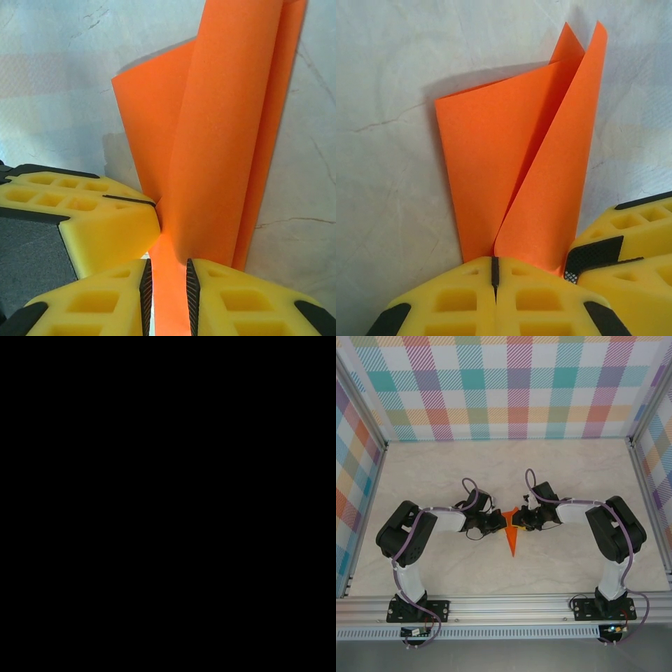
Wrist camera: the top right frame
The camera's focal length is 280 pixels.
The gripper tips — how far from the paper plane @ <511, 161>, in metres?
0.038 metres.

